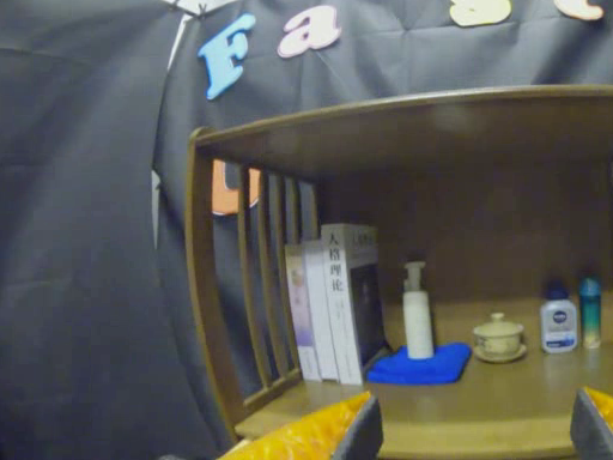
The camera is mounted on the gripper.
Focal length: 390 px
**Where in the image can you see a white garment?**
I can't see the white garment here.

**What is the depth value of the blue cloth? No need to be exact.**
About 52 centimeters.

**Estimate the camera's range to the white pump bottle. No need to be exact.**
About 59 centimeters.

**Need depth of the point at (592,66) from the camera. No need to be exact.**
About 78 centimeters.

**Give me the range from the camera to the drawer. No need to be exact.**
I'd need a view that shows the drawer, and this one doesn't.

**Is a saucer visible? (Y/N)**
Y.

